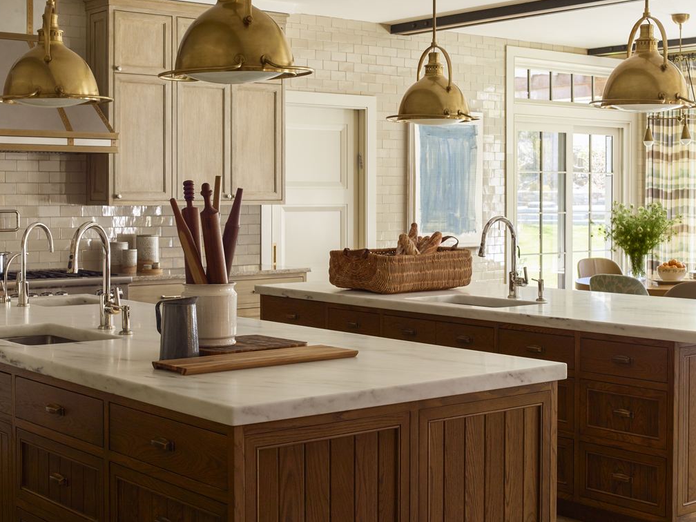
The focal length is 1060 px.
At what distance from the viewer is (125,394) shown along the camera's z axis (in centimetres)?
300

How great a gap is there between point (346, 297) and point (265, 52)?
96.2 inches

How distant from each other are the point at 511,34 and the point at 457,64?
613mm

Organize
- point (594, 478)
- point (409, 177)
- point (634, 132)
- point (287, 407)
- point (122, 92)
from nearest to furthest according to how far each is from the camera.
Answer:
point (287, 407), point (594, 478), point (122, 92), point (409, 177), point (634, 132)

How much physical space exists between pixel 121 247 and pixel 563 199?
183 inches

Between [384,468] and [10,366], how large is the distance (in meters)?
1.48

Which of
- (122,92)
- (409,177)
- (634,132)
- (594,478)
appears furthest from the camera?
(634,132)

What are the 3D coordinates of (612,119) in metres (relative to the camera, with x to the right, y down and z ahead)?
(2.67, -1.43, 10.61)

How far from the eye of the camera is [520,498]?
327 centimetres

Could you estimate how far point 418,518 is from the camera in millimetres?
3004

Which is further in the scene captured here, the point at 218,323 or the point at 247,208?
the point at 247,208

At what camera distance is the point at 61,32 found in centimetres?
465

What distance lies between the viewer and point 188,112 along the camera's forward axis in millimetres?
7474

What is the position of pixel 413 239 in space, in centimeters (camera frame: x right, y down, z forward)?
(37, -12, 585)

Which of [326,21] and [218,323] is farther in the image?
[326,21]

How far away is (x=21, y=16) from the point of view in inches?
270

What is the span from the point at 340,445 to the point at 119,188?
4.68 metres

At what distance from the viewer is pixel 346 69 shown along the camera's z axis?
857cm

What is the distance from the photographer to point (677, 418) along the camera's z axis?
4.17m

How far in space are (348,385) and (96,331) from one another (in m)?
1.49

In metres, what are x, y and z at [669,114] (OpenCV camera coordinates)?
(3.23, -1.47, 10.54)

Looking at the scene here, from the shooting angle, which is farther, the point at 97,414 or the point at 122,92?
the point at 122,92

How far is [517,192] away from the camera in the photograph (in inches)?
386
